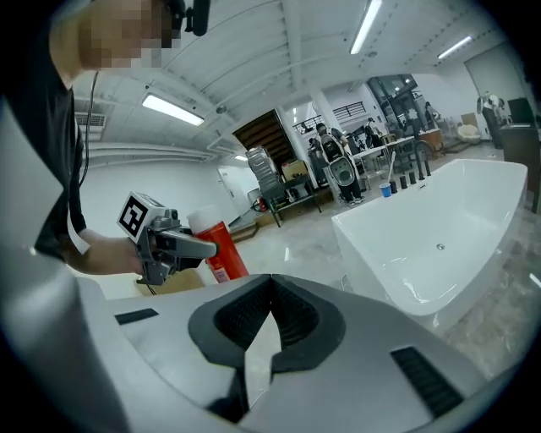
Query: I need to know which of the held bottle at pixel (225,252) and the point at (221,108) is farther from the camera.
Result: When the held bottle at pixel (225,252) and the point at (221,108) are compared by camera distance, the farther is the point at (221,108).
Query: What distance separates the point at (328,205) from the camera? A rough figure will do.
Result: Seen from the camera, the point at (328,205) lies at a depth of 2.8 metres.
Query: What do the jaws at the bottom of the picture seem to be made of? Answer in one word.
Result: Plastic
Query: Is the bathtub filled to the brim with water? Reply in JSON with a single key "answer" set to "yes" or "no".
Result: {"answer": "no"}
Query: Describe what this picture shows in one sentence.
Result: A fisheye view over a gripper shows a person on the left using another gripper to hold a red and white container, with a white bathtub on the right and a bright room with chairs and desks behind.
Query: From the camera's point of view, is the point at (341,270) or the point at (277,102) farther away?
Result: Depth comparison of the point at (277,102) and the point at (341,270): the farther is the point at (277,102).
